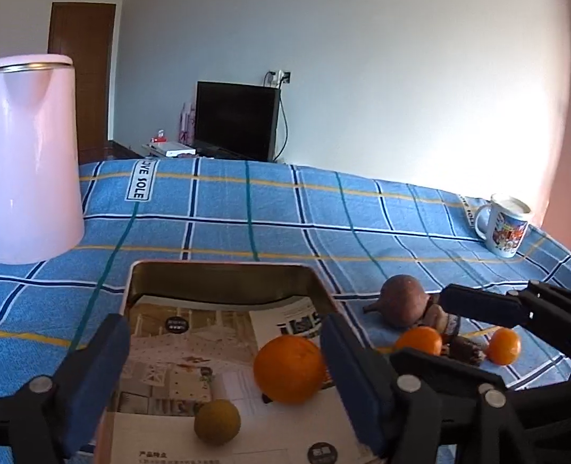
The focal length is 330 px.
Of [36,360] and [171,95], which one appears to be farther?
[171,95]

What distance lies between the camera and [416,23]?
115.8 centimetres

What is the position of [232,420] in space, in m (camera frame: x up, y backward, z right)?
(-0.102, -0.152, -0.025)

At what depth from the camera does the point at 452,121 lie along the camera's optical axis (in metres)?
1.20

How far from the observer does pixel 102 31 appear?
3154mm

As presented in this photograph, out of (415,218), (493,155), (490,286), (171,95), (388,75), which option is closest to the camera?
(490,286)

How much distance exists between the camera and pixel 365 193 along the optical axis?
54.1 centimetres

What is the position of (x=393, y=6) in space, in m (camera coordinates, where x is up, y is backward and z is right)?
(1.038, -1.199, 0.561)

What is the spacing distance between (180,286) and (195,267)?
0.075 feet

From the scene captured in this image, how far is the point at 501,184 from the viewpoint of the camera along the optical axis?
3.638 ft

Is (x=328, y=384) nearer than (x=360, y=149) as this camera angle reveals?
Yes

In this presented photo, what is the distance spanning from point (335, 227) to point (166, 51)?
2.94m

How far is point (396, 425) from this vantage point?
2.67 inches

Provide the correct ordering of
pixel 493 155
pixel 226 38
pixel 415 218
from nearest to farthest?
pixel 415 218, pixel 493 155, pixel 226 38

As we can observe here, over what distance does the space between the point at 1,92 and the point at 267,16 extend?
6.431ft

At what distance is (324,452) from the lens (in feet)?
0.53

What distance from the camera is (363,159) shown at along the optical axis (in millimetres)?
1539

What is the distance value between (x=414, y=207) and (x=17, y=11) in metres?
4.42

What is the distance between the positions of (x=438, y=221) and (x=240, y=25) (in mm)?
2001

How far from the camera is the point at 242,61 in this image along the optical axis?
1948mm

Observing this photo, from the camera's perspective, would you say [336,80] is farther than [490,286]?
Yes

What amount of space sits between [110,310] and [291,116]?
67.82 inches

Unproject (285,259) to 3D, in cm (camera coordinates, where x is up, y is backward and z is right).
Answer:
(-3.2, -37.3, 0.1)
